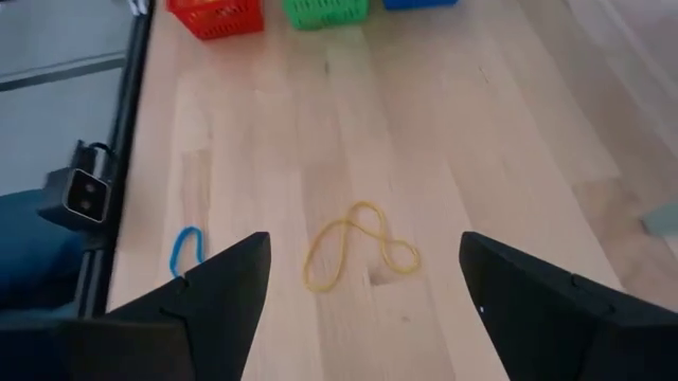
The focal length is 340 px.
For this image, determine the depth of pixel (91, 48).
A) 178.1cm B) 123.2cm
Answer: A)
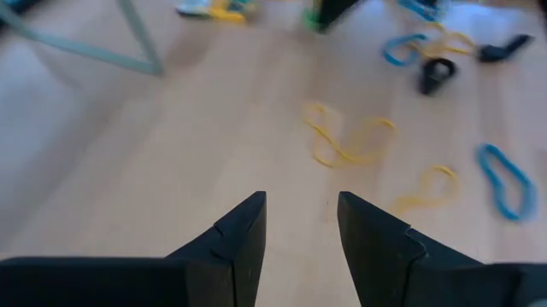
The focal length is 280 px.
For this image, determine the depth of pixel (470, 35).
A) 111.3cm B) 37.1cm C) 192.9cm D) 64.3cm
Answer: B)
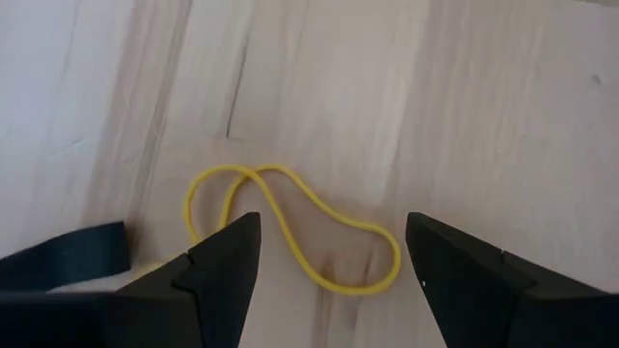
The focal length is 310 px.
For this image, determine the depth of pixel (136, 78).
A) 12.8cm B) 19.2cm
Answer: A)
